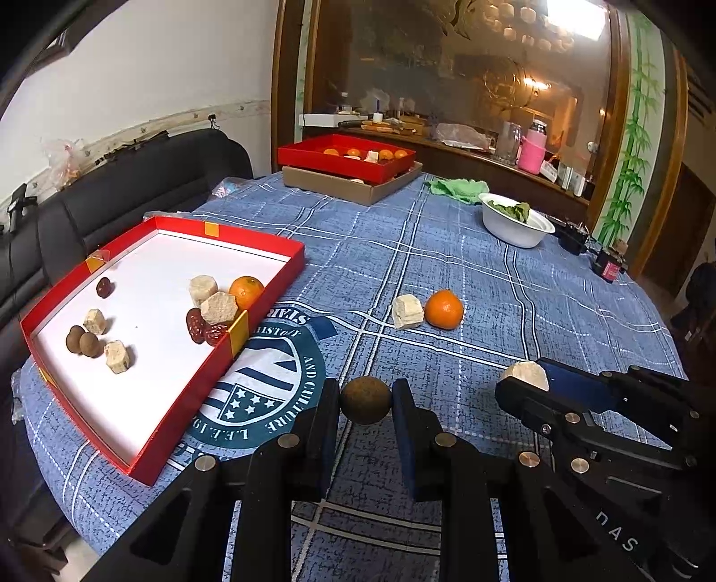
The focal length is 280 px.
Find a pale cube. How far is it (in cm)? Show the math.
Position in the image: (407, 311)
Edges: (404, 294), (409, 328)
Size in the image = √((409 − 404)² + (328 − 294)²) = 34 px
Real size ≈ 2.9 cm
Depth = focal length × real size / size in the image = 280 × 2.9 / 34 = 23.9 cm
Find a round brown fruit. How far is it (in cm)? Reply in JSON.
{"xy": [365, 400], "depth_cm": 11.3}
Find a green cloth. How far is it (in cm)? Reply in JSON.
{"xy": [457, 189], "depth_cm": 54.2}
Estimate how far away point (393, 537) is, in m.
0.12
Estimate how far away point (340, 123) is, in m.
0.87
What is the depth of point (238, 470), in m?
0.07
